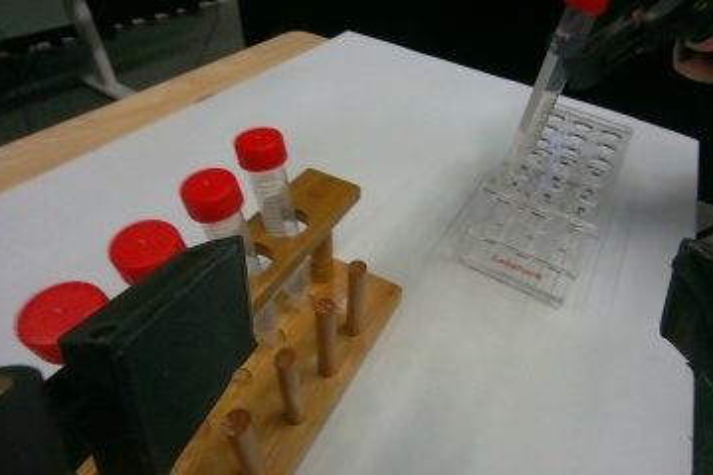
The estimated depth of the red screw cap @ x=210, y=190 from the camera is 16 cm.
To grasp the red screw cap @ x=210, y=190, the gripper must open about 2 cm.
